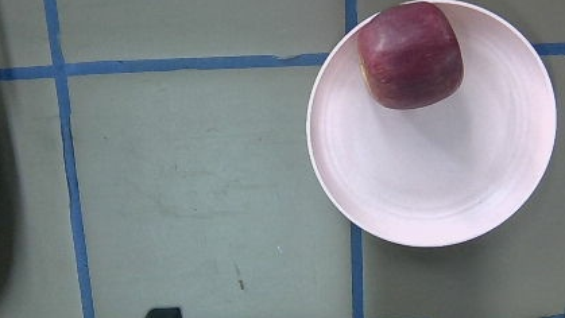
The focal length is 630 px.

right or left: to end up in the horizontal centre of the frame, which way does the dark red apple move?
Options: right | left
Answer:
left
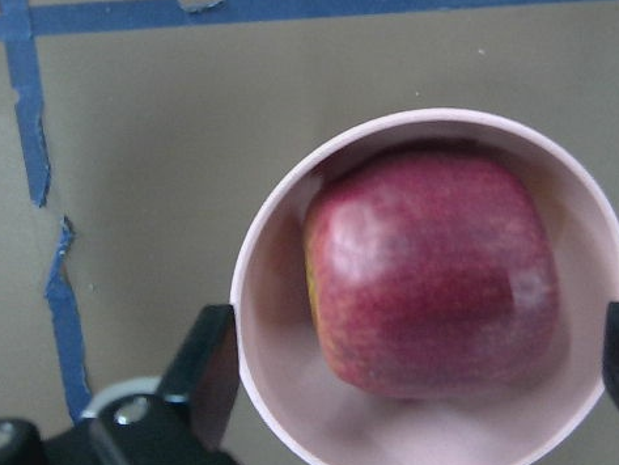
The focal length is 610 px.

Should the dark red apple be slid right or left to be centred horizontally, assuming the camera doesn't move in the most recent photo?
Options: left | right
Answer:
left
